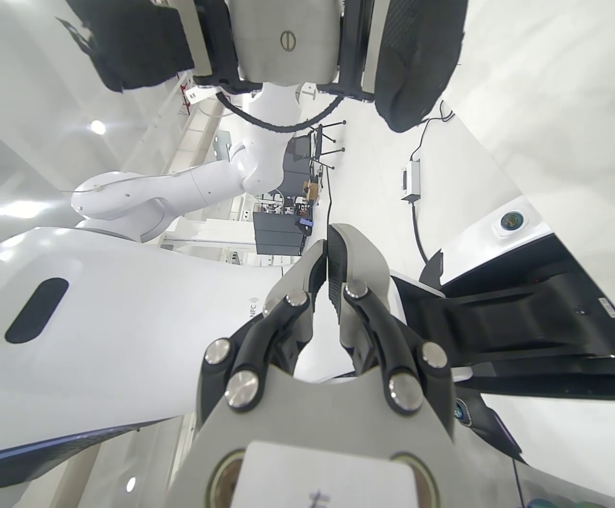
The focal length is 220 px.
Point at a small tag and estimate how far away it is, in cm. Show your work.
Location: (278, 475)
Opposite edges: (240, 474), (413, 474)
Apparent span = 413 - 240 = 173 px
Physical span: about 3.7 cm
Depth = focal length * physical span / apparent span = 220 * 3.7 / 173 = 4.7 cm
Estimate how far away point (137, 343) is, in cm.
26.2
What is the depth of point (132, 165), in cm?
483.4
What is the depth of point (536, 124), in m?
0.237
